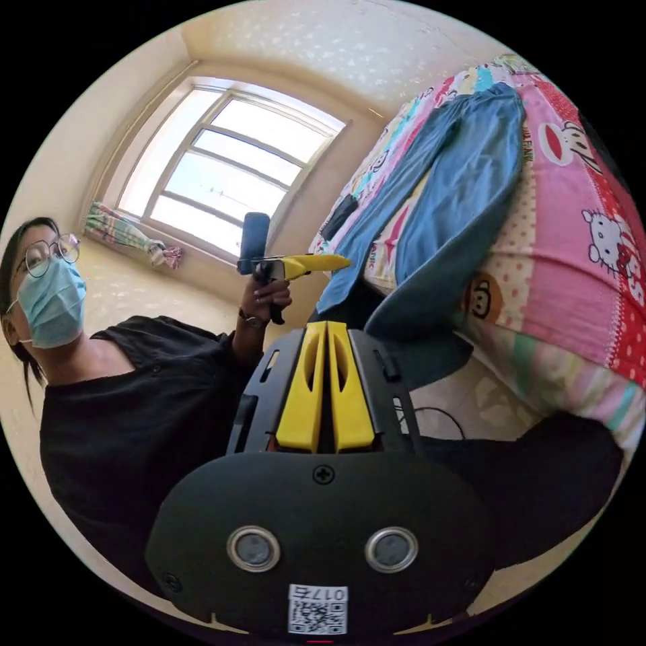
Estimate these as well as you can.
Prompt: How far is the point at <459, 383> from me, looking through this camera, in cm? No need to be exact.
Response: Around 68 cm.

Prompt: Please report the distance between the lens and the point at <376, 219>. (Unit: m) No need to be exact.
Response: About 0.46 m from the camera.

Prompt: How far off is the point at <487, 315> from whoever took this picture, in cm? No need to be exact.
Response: Estimated at 17 cm.

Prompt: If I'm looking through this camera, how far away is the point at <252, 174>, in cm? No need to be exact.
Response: Maybe 130 cm.

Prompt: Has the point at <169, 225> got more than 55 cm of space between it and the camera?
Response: yep

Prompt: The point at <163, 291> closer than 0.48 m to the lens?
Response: nope

